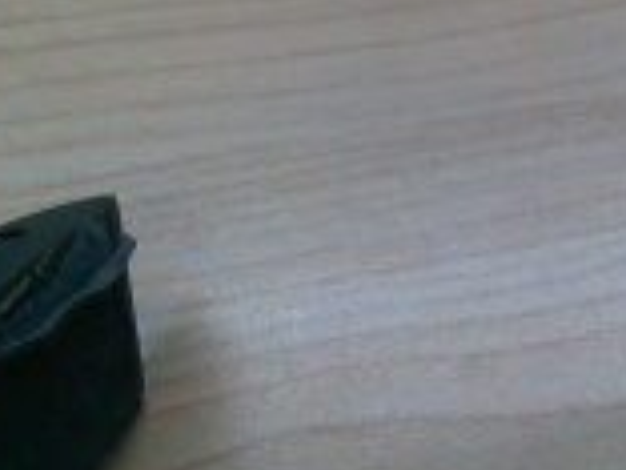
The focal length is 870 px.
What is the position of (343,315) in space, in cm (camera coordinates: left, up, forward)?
(-0.5, -1.2, 13.3)

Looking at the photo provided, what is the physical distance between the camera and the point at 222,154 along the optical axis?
14.7 cm

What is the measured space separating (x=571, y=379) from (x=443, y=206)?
1.33 inches

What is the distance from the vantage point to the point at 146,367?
0.134 metres

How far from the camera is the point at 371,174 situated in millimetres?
141

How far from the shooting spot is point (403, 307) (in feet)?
0.431

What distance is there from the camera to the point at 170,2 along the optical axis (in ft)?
0.531

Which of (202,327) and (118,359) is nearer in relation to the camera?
(118,359)

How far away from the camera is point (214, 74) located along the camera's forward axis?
0.154 m

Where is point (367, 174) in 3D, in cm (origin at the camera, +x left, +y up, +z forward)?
(-0.9, 1.0, 14.1)

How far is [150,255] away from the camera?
142mm

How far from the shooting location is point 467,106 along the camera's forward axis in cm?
14.3

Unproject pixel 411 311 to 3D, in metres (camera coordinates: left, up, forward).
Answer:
(-0.015, -0.011, 0.131)

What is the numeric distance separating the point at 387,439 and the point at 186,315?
3.6 centimetres

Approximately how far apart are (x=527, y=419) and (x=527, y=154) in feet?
0.141

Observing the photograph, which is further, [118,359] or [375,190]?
[375,190]

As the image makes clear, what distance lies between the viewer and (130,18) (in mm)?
162

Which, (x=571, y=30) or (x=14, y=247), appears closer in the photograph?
(x=14, y=247)

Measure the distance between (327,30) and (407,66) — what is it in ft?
0.053

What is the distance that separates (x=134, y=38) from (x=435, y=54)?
0.053m

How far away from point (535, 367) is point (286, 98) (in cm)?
6.2
